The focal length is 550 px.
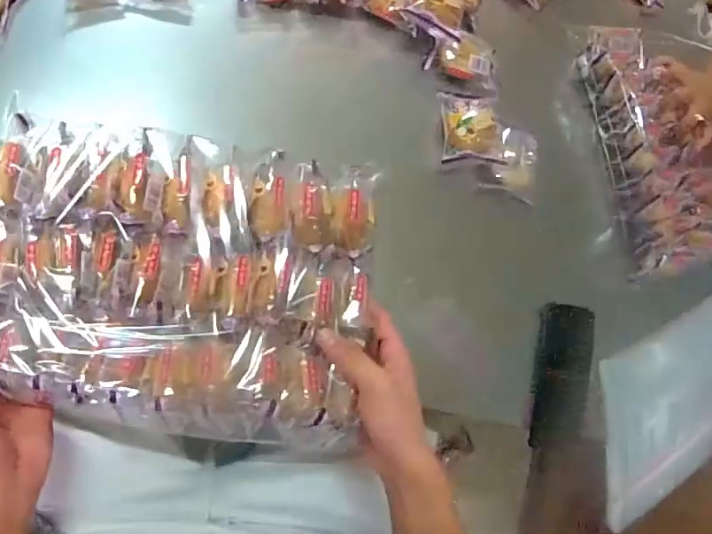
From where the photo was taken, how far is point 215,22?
52.4 centimetres

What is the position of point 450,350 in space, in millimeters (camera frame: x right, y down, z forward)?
(102, 87, 567)

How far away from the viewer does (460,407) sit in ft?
1.844

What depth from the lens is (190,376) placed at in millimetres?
395

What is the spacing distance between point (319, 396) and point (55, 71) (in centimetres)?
40.1

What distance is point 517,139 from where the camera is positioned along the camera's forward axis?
1.935 feet

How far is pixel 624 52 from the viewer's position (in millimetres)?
642

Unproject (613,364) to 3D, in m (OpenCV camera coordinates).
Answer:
(0.326, 0.118, 0.613)

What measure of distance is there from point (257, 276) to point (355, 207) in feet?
0.345

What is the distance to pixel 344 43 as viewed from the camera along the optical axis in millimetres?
569

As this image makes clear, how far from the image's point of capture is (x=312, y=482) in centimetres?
52.7

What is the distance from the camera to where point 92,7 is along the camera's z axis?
48.0 cm

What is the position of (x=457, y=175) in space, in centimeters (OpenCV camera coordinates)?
(11.5, -9.7, 59.1)

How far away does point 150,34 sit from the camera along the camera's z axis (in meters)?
0.499
